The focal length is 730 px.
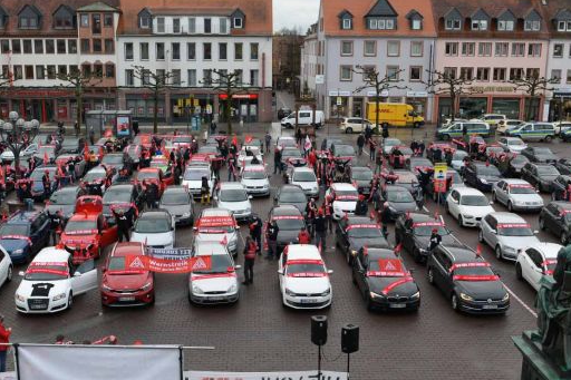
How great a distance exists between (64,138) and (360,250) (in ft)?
115

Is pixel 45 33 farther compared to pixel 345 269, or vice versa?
pixel 45 33

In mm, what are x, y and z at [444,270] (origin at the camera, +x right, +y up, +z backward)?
(4668, -2370, -21650)

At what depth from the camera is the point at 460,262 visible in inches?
841

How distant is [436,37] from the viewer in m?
72.1

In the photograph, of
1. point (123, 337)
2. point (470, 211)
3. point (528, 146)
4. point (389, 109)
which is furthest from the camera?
point (389, 109)

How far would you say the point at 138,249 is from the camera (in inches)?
853

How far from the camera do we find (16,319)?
19.3 meters

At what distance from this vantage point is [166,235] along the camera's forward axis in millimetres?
24978

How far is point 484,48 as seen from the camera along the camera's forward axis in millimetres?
72501

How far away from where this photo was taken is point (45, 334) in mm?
18236

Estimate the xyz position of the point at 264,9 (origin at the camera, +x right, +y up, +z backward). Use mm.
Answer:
(-2076, 17806, -73148)

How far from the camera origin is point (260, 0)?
73614 mm

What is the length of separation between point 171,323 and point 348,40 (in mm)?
56521

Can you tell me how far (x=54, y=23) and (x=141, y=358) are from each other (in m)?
66.6

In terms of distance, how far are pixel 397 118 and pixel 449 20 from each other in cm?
1218

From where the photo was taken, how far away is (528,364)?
9.83 meters

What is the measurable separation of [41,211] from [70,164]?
11.6 meters

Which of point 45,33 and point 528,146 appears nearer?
point 528,146

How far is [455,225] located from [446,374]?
16.0 m

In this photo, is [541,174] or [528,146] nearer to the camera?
[541,174]

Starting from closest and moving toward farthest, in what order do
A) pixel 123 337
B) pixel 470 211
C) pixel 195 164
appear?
pixel 123 337 < pixel 470 211 < pixel 195 164

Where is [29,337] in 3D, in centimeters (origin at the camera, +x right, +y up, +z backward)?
(-643, -369, -1802)
